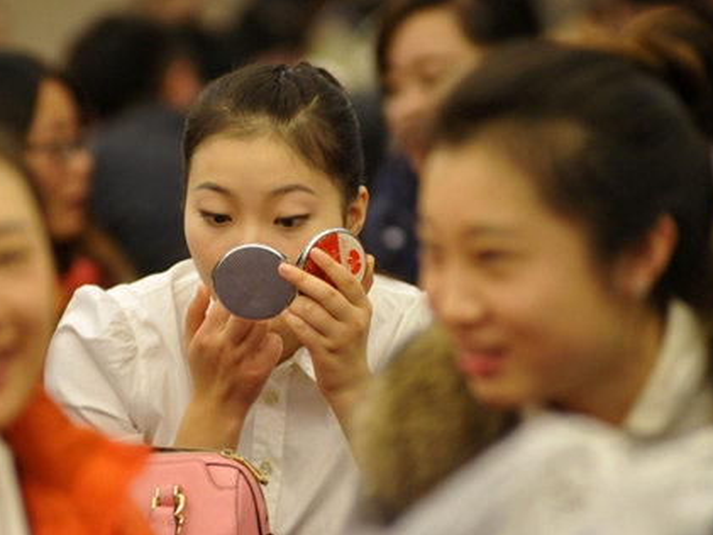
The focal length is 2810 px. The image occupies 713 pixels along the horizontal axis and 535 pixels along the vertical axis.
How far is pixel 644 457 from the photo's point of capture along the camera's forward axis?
2.91 metres

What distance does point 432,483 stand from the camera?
10.9 feet

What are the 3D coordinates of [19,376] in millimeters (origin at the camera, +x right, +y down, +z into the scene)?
(-366, 119, 3043)

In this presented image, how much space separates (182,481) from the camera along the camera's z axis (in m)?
4.05

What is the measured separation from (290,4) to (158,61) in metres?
4.07

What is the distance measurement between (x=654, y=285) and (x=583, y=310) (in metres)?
0.18

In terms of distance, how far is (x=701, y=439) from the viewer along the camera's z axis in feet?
9.73

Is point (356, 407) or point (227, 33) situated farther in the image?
point (227, 33)

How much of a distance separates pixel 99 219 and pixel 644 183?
16.4 feet

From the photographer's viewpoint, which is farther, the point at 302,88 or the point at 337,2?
the point at 337,2

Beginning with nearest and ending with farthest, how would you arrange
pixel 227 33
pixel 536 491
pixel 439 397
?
pixel 536 491 → pixel 439 397 → pixel 227 33

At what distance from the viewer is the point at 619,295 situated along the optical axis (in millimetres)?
3137

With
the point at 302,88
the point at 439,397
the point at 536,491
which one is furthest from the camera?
the point at 302,88

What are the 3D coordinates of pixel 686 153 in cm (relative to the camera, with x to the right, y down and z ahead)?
(37, -13, 315)

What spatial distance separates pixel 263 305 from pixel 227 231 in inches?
7.6

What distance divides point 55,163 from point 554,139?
143 inches

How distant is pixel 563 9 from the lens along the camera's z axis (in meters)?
17.1

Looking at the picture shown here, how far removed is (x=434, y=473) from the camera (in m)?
3.31

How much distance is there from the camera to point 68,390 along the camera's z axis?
4555 millimetres

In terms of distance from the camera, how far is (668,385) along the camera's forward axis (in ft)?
10.3

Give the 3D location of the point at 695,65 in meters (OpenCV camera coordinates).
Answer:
(0.77, -0.46, 6.41)

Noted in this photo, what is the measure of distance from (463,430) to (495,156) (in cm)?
46

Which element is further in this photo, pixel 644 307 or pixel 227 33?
pixel 227 33
